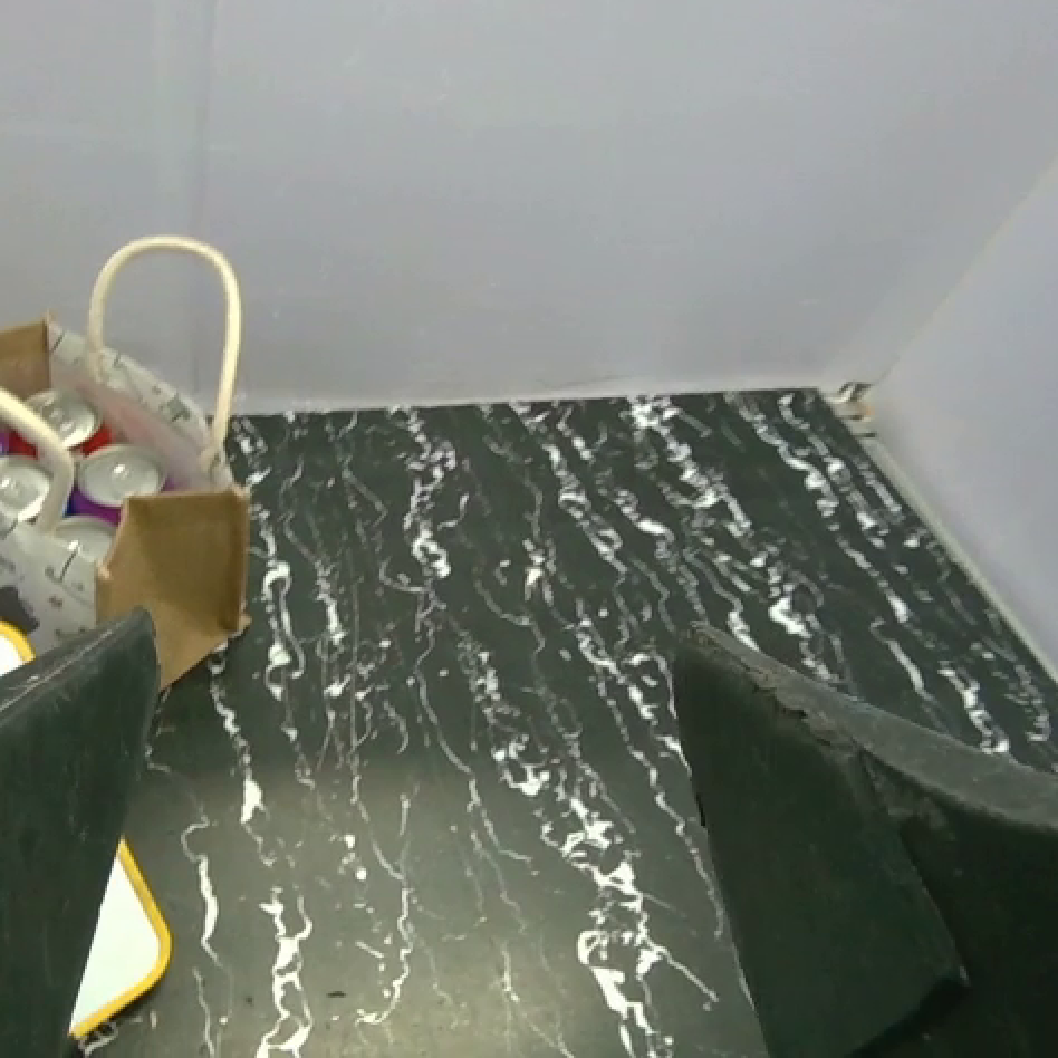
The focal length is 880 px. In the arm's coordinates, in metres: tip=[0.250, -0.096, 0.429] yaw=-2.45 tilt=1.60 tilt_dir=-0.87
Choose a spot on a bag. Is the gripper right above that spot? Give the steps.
Bag: pixel (177, 561)
Going straight down, the gripper lands: below the picture
Error right in the picture ≈ -0.082 m
Error up in the picture ≈ 0.264 m
Picture right, in the arm's axes = (cos(yaw), sin(yaw)) = (cos(-2.45), sin(-2.45)) = (-0.770, -0.638)
Picture up, in the arm's axes = (-sin(yaw), cos(yaw)) = (0.638, -0.770)
Move = error right × picture right + error up × picture up = -0.082 × (-0.770, -0.638) + 0.264 × (0.638, -0.770) = (0.232, -0.151) m
New position = tip + move = (0.250, -0.096) + (0.232, -0.151) = (0.482, -0.247) m
Length of the move = √(0.232² + (-0.151)²) = 0.277 m
Lined up (within 0.02 m)? 0.277 ≥ 0.02, so no
